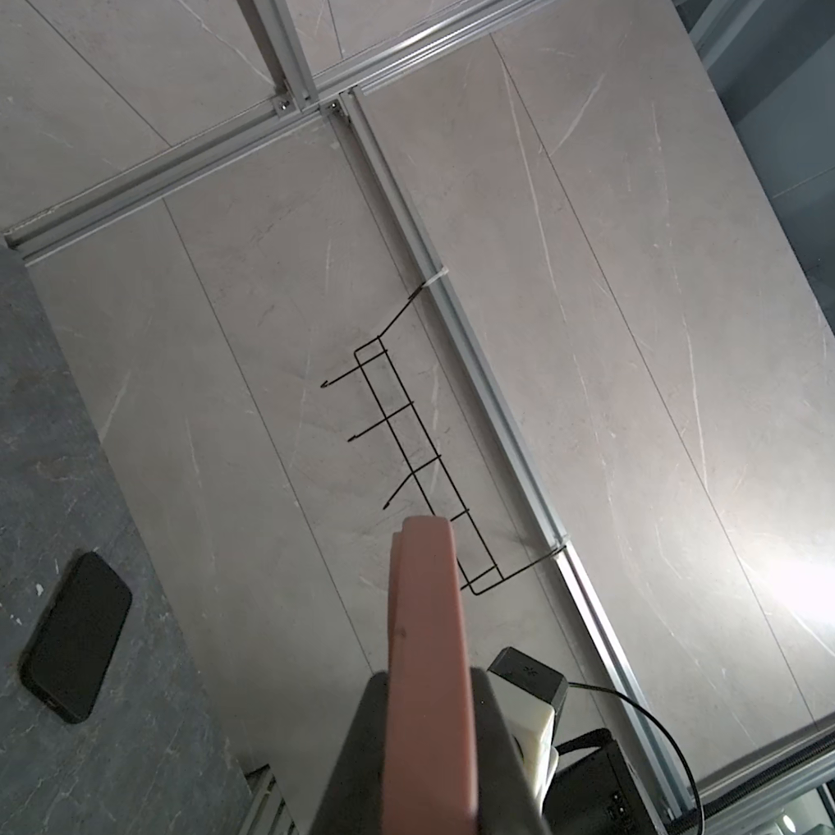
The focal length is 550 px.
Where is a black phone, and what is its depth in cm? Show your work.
Location: (66, 659)
Edges: (48, 705), (110, 566)
Apparent size = sqrt((110 - 48)^2 + (705 - 566)^2) = 152 px
Physical size ≈ 14.5 cm
Distance from the camera = focal length * physical size / apparent size = 550 * 14.5 / 152 = 52.5 cm
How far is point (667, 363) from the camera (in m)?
0.753
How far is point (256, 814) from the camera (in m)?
0.665
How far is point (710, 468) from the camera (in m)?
0.747
